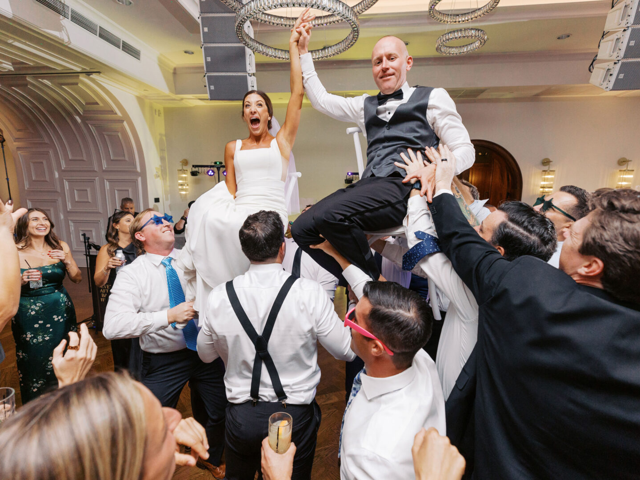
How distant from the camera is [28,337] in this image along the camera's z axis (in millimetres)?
2542

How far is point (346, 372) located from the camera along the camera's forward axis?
228cm

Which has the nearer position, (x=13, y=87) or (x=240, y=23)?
(x=240, y=23)

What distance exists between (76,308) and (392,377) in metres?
5.60

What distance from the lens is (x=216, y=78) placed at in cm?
421

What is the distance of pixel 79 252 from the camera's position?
25.4ft

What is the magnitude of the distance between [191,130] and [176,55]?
1.96 metres

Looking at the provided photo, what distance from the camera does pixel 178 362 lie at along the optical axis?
210 cm

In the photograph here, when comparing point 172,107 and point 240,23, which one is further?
point 172,107

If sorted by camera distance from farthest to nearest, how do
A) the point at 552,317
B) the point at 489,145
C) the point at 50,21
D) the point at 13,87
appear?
the point at 489,145, the point at 13,87, the point at 50,21, the point at 552,317

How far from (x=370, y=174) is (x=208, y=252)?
0.98 m

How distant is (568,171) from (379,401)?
8.88 meters

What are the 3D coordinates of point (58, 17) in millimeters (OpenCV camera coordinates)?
(-3344, -2847, 4111)

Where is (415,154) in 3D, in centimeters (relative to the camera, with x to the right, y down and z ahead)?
(46, -41, 154)

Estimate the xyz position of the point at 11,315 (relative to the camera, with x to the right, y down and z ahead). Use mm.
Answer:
(-1026, 251, 1072)

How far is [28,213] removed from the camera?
9.48 ft

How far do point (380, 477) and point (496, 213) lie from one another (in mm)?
1002

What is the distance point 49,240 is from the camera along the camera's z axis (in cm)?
303

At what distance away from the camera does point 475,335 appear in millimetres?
1137

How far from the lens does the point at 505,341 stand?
871 mm

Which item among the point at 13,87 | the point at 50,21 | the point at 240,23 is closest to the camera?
the point at 240,23

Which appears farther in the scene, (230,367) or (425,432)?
(230,367)

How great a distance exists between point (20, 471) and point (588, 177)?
9.98 meters
